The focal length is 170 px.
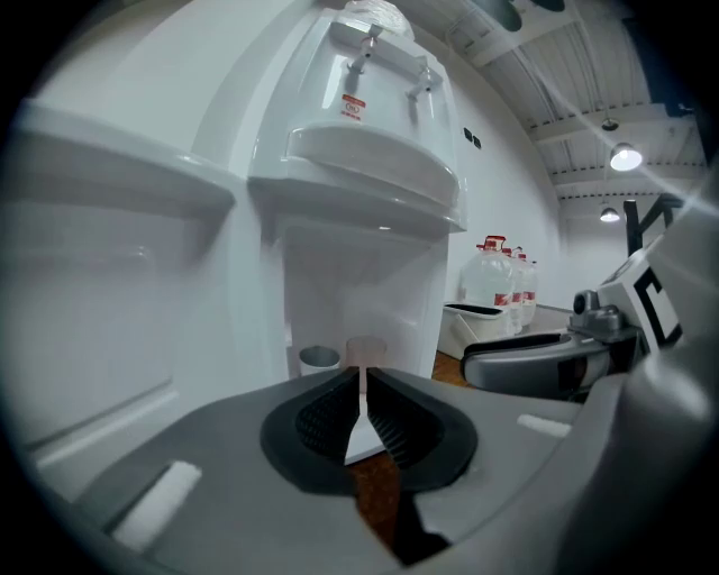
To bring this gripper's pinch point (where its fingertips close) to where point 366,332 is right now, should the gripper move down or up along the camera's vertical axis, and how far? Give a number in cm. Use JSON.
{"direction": "down", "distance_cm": 7.0}

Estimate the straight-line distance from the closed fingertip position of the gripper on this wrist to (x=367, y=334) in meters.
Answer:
0.326

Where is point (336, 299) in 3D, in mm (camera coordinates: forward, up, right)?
(383, -31, -61)

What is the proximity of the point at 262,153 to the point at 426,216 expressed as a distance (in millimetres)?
196

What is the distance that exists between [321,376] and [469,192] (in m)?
1.243

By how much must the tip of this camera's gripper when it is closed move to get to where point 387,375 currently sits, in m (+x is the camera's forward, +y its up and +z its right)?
(-0.020, 0.002, 0.006)

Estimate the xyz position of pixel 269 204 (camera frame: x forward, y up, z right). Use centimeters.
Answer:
(14.4, 7.9, -9.2)

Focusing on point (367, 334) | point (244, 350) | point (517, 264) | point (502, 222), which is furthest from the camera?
point (502, 222)

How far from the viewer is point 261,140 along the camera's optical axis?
0.109 metres

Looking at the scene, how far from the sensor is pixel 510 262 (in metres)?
0.715

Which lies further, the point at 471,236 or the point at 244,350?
the point at 471,236

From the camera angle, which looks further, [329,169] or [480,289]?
[480,289]

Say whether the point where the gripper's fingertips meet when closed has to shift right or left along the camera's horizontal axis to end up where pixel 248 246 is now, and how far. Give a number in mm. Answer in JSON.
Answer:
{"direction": "left", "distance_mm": 111}

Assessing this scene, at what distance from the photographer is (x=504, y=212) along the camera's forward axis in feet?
3.708

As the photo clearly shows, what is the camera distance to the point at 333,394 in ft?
0.258

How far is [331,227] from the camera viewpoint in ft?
0.642

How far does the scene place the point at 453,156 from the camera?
22.8 cm

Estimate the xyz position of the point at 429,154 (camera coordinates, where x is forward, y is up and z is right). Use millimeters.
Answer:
(146, 140, 71)

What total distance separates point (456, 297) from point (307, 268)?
894 mm

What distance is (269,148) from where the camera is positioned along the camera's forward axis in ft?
0.371

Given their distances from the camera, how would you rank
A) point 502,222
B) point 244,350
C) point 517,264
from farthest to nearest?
point 502,222, point 517,264, point 244,350

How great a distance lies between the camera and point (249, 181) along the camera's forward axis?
116 mm

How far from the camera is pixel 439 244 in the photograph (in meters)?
0.276

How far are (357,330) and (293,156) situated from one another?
37.5 cm

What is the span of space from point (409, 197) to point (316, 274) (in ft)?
0.813

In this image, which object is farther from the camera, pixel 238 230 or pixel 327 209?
pixel 327 209

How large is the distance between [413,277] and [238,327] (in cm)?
28.7
